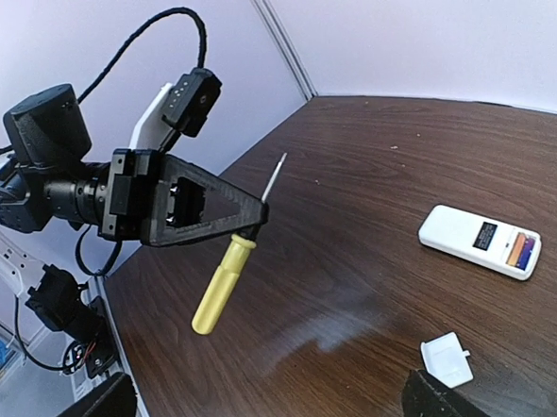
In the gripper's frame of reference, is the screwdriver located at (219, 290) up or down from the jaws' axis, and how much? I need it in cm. It's 4 centimeters down in the gripper's frame.
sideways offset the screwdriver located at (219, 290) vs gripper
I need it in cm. From here, 3 centimeters left.
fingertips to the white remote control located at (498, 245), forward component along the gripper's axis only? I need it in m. 0.17 meters ahead.
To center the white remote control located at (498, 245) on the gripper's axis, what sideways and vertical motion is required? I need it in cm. Move 23 centimeters right and 4 centimeters down.
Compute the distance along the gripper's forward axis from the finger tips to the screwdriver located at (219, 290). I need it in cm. Approx. 12 centimeters.
